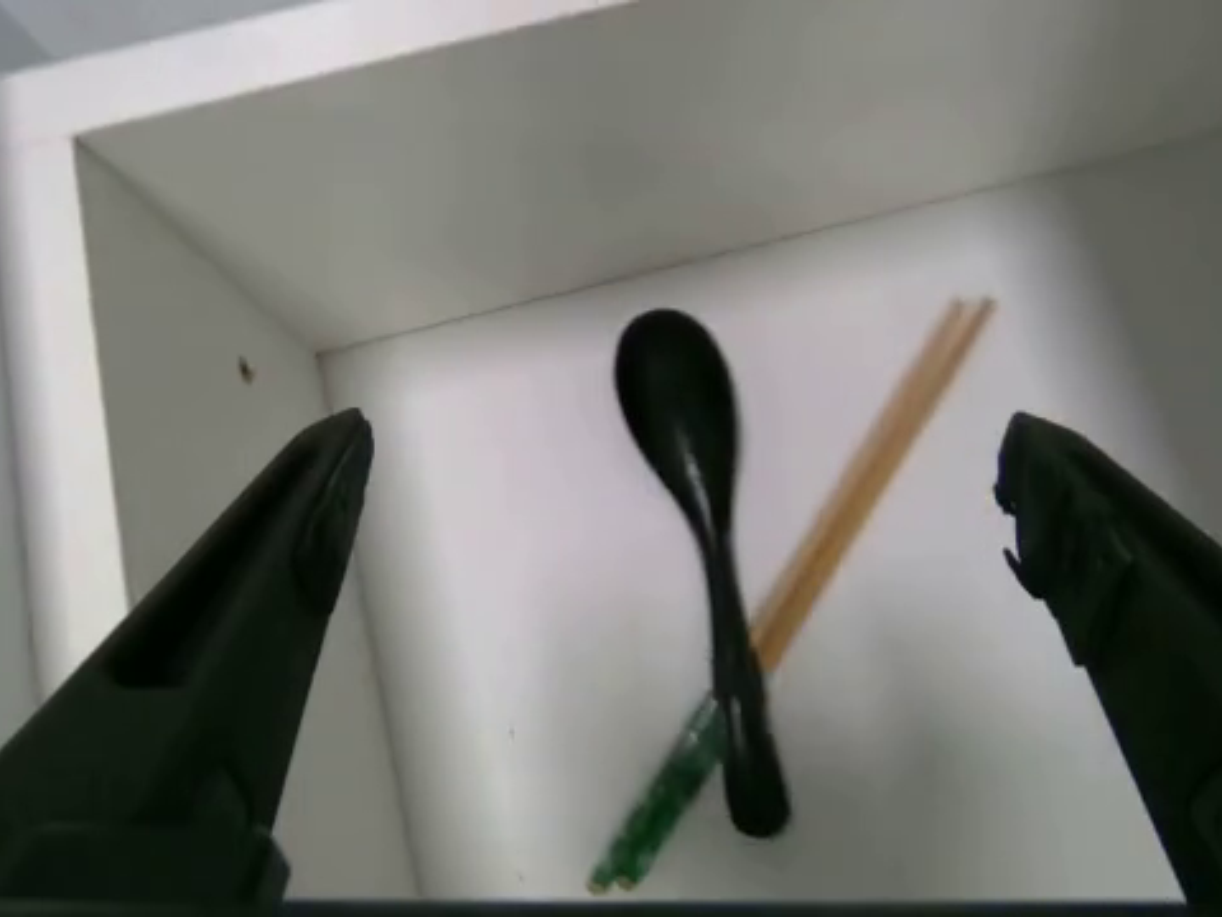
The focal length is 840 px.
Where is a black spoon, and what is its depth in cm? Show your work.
Location: (686, 408)
Opposite edges: (655, 310), (783, 824)
Size in the image = sqrt((783 - 655)^2 + (824 - 310)^2) = 530 px
Real size ≈ 17.4 cm
Distance = focal length * real size / size in the image = 840 * 17.4 / 530 = 27.6 cm
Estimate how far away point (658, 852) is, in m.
0.27
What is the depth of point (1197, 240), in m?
0.29
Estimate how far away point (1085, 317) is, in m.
0.29
